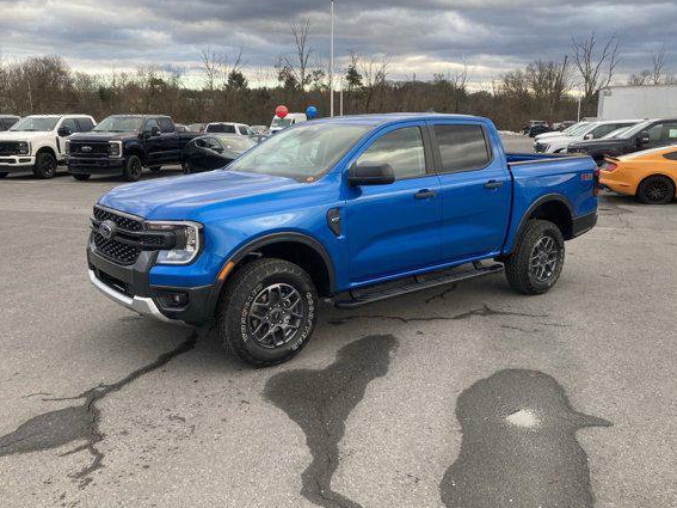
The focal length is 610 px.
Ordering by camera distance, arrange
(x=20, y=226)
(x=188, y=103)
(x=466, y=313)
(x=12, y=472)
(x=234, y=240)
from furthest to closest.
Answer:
(x=188, y=103) > (x=20, y=226) > (x=466, y=313) > (x=234, y=240) > (x=12, y=472)

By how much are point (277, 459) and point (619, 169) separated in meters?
12.5

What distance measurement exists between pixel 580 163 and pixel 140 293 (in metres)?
4.84

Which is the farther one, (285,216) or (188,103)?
(188,103)

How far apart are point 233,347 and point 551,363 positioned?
90.6 inches

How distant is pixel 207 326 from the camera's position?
17.2ft

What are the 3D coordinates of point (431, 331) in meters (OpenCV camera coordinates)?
(0.79, 0.66, 5.23)

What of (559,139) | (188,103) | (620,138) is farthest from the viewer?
(188,103)

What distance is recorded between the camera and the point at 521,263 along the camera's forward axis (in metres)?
6.08

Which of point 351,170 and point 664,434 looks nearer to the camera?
point 664,434

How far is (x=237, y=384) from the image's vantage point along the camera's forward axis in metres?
4.16

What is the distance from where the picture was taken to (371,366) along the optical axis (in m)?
4.48

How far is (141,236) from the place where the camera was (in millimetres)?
4128

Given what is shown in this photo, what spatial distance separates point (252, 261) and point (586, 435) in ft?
7.86

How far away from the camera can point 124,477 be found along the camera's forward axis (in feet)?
10.0

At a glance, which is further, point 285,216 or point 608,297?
point 608,297

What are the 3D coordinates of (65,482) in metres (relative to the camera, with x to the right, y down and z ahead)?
(-1.34, 1.12, 3.01)

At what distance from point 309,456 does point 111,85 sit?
179ft

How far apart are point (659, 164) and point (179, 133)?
1384 centimetres

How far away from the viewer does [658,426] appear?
3.60m

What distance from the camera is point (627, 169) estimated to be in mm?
13417

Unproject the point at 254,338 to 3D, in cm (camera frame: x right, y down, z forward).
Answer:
(-58, 59, 429)

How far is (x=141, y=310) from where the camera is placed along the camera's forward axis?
416 cm
